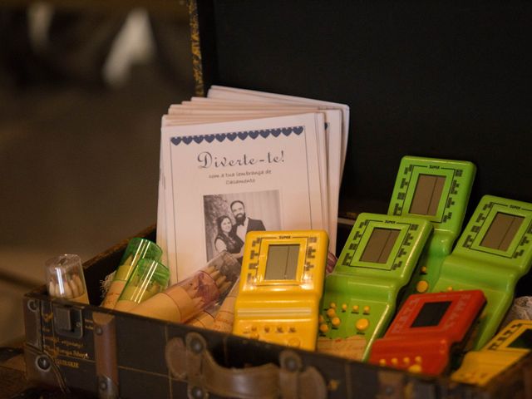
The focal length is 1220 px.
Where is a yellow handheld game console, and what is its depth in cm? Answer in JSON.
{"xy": [281, 287], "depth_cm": 104.4}
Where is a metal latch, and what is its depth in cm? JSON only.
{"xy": [67, 321], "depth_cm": 104.3}
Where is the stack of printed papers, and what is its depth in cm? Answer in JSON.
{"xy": [245, 171], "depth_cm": 120.5}
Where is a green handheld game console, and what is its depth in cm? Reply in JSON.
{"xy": [371, 277], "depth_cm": 107.5}
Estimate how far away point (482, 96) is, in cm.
113.2
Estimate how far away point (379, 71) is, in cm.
118.1
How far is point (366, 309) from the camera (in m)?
1.056
